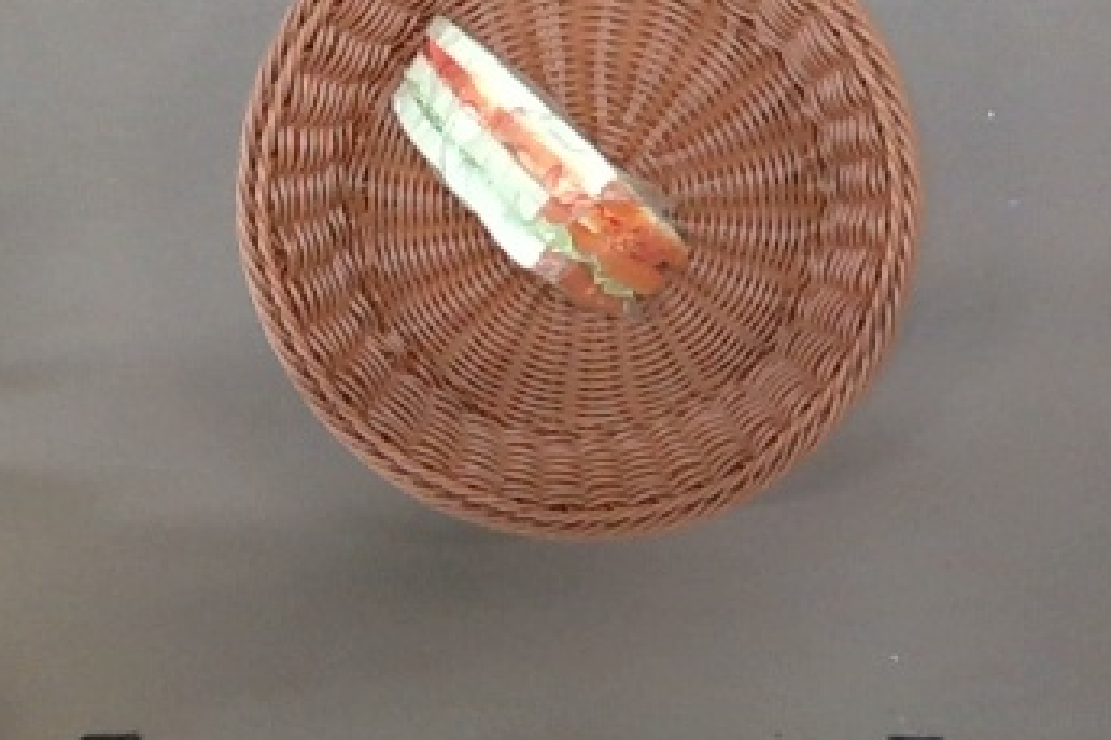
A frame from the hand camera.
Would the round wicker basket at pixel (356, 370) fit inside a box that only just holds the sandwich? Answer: no
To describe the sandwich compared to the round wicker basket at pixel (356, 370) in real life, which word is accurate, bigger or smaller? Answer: smaller
